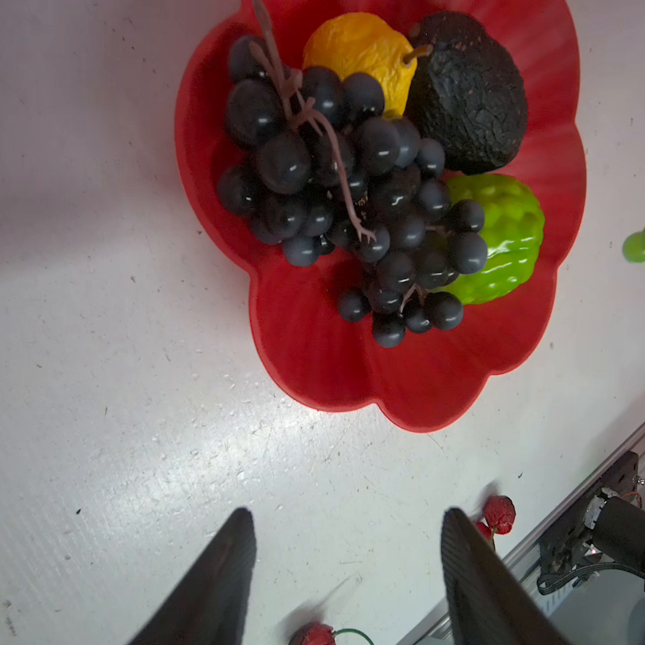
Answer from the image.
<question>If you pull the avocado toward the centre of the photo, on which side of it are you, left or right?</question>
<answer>left</answer>
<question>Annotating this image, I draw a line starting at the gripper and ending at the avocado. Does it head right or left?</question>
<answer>right</answer>
